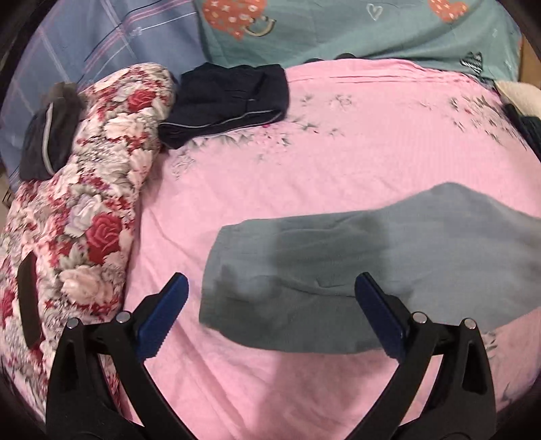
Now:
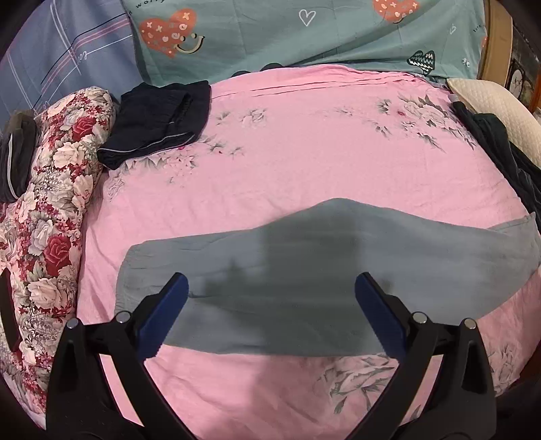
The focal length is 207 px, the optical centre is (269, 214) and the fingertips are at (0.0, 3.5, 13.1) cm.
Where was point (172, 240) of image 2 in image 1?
[283, 219]
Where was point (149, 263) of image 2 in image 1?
[256, 246]
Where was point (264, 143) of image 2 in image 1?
[361, 127]
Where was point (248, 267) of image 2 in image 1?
[377, 250]
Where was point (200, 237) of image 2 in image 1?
[319, 217]
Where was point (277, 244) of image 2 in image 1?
[407, 224]
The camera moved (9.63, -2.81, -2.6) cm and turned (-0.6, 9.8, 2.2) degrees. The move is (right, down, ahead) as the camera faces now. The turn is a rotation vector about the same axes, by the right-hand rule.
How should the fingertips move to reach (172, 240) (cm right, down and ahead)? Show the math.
In image 1: (283, 219)
Lens distortion: too large to triangulate
Estimated depth ≈ 23.3 cm
Right of the camera ≈ -11.9 cm
Down from the camera ≈ 3.1 cm
Offset = (right, down, depth) - fingertips = (-11.9, 3.1, 23.3) - (0.0, 3.5, 13.1) = (-11.9, -0.4, 10.2) cm
Between the fingers? no
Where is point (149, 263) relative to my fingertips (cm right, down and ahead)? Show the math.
In image 1: (256, 246)
Lens distortion: too large to triangulate
Estimated depth ≈ 20.6 cm
Right of the camera ≈ -14.0 cm
Down from the camera ≈ 5.6 cm
Offset = (right, down, depth) - fingertips = (-14.0, 5.6, 20.6) - (0.0, 3.5, 13.1) = (-14.0, 2.1, 7.5) cm
Between the fingers? no
